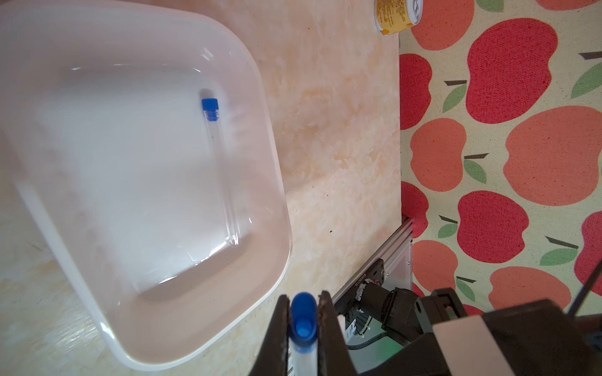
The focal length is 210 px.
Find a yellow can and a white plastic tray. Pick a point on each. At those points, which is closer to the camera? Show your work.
Yellow can: pixel (398, 14), depth ~ 39.3 cm
White plastic tray: pixel (107, 68), depth ~ 16.9 cm
Comparison: 16.9 < 39.3
Answer: white plastic tray
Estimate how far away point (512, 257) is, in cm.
51.8
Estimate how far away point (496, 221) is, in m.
0.523
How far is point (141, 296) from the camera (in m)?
0.202
